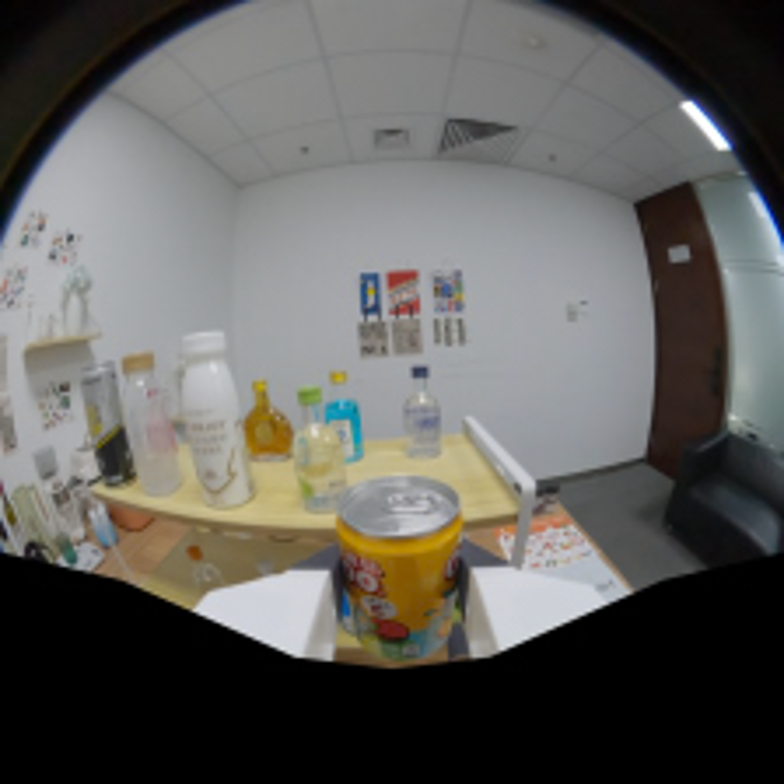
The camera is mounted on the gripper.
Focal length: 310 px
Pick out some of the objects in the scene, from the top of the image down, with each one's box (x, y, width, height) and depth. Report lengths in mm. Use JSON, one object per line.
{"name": "wall poster", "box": [385, 270, 35, 45], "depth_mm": 1936}
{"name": "wall poster", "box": [434, 270, 32, 45], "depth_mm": 1945}
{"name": "white plastic bottle", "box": [182, 332, 74, 176], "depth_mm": 211}
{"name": "clear plastic bottle", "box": [122, 354, 60, 143], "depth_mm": 222}
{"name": "clear plastic bottle", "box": [402, 364, 39, 94], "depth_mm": 313}
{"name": "clear plastic bottle", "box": [326, 371, 38, 91], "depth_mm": 314}
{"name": "amber glass bottle", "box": [245, 382, 49, 80], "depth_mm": 326}
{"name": "clear bottle green cap", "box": [298, 385, 24, 21], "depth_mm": 217}
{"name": "clear plastic bottle", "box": [294, 388, 52, 126], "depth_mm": 215}
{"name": "clear plastic bottle", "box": [186, 546, 38, 49], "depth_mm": 246}

